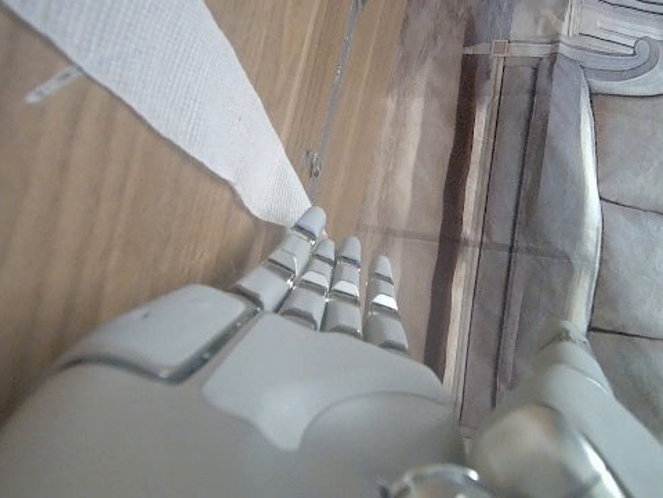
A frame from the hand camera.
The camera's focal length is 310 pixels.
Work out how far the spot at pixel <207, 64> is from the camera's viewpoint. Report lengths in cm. 13.7 cm
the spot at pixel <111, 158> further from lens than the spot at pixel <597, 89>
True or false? false
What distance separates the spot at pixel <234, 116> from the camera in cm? 16.0 cm
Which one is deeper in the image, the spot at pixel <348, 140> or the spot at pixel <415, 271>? the spot at pixel <415, 271>
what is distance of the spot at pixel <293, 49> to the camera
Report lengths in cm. 20.5 cm
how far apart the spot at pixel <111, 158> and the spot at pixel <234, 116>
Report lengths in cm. 6.6 cm
